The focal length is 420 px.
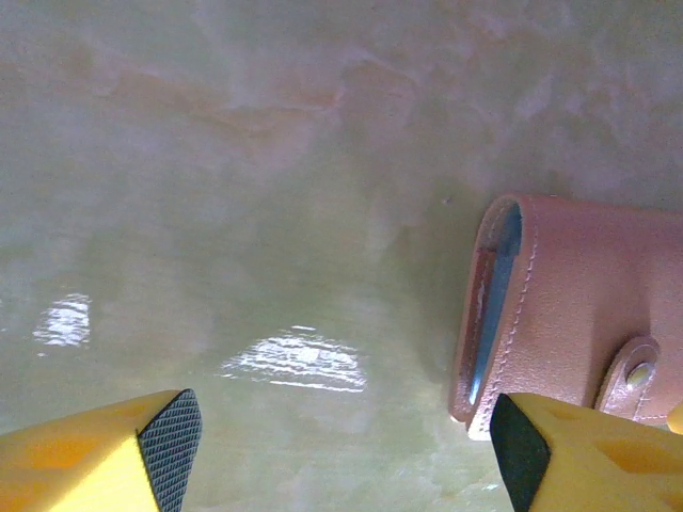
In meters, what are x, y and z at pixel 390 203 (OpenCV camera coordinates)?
(0.014, -0.015, 0.117)

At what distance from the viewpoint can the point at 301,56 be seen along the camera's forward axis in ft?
0.331

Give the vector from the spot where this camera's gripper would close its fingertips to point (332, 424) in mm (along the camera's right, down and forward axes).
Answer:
(-4, 22, 34)

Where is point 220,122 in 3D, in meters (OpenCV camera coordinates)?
(-0.029, -0.032, 0.099)

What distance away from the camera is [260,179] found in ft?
0.346

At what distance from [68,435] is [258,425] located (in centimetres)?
5.9

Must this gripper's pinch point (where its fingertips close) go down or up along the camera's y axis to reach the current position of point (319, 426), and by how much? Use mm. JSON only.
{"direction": "down", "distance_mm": 23}

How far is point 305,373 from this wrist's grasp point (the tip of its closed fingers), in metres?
0.030

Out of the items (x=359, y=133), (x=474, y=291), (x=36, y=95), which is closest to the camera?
(x=36, y=95)

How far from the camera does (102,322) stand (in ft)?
0.337

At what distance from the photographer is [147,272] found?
0.103m

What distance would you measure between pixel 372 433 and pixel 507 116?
0.347 ft

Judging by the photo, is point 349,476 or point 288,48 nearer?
point 288,48

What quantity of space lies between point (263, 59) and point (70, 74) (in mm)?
41

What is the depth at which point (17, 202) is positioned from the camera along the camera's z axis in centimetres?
9.1

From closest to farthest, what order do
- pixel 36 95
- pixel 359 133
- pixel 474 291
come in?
pixel 36 95, pixel 359 133, pixel 474 291

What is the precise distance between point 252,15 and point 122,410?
89 mm

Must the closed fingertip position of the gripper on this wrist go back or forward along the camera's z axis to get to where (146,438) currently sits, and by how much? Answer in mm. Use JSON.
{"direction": "back", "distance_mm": 24}

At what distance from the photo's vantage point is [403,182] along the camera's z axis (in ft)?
0.383

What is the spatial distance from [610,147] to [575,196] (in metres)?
0.019

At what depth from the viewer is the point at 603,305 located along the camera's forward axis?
0.121 meters

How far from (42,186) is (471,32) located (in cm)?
11.2

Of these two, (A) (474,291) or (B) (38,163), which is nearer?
(B) (38,163)

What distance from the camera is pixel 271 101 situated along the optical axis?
0.102m

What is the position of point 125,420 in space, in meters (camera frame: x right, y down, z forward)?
(-0.039, 0.030, 0.075)

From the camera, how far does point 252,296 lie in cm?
11.2

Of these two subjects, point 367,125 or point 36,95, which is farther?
point 367,125
